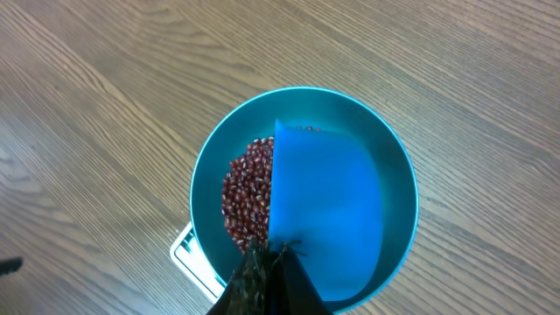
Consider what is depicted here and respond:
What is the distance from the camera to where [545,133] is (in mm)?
279

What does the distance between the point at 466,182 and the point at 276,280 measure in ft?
0.93

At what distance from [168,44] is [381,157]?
296mm

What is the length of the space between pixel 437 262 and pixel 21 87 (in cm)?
55.7

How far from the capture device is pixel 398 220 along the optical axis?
0.21m

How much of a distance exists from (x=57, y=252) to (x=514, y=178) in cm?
51.7

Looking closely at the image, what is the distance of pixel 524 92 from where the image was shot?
0.29 metres

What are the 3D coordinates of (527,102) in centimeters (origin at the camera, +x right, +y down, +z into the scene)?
(25.4, -5.4, 28.6)

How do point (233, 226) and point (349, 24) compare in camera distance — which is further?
point (349, 24)

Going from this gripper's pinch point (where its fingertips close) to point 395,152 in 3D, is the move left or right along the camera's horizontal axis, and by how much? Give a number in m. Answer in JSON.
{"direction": "right", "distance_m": 0.085}

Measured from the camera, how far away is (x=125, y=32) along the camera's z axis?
0.37 meters

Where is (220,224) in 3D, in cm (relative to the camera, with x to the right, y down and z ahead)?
(-4.9, 5.8, 24.2)

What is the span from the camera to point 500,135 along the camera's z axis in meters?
0.28

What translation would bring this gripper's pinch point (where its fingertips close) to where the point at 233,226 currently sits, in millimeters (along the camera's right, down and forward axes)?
(-38, 26, 153)

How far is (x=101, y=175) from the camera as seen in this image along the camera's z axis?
1.143 ft

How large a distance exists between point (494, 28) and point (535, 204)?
0.19 meters

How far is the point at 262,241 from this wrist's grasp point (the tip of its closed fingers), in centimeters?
16.4

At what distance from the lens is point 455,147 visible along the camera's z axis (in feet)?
0.95

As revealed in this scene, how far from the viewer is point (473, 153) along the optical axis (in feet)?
0.94

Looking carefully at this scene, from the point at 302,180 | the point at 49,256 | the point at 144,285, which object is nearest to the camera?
the point at 302,180

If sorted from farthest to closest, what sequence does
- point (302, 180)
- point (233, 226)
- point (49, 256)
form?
point (49, 256) → point (233, 226) → point (302, 180)

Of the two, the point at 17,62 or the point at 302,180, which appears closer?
the point at 302,180

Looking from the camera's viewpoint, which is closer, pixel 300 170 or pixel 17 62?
pixel 300 170

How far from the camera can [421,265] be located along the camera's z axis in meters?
0.28

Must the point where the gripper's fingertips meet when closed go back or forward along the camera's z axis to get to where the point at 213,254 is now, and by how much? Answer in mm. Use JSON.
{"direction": "forward", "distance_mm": 126}

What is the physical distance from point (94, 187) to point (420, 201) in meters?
0.38

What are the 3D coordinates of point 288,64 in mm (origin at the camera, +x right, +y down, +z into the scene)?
(13, -107, 331)
